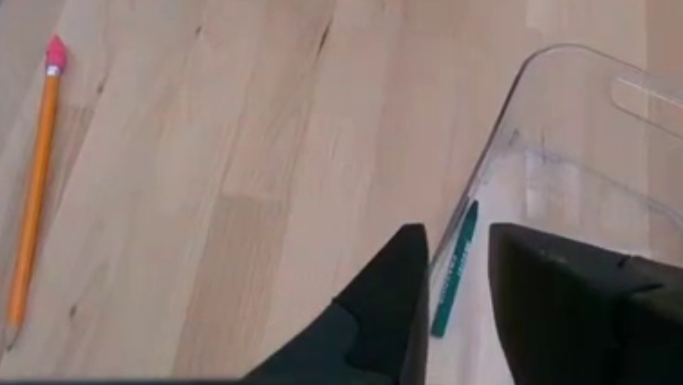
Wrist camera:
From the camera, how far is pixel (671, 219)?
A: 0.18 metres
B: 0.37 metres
B
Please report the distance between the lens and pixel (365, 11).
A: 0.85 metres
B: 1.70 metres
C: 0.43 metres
C
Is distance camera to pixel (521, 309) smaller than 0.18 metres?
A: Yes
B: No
A
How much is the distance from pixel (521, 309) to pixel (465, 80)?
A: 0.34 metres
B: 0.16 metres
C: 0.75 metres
A
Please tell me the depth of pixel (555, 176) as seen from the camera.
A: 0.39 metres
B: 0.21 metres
A
